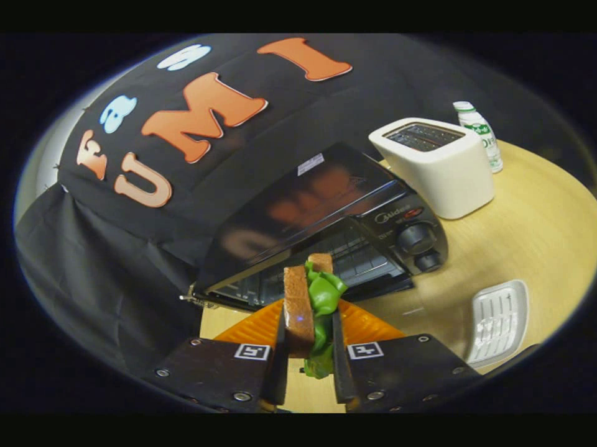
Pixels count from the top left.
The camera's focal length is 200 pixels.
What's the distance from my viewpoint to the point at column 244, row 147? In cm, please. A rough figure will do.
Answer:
54
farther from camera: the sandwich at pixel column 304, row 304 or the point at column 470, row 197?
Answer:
point at column 470, row 197
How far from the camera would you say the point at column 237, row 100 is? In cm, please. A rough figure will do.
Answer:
43
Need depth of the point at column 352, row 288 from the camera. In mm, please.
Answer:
290
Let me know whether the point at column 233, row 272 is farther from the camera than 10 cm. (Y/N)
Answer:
Y.
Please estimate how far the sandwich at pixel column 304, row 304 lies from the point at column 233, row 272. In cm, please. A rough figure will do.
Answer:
15
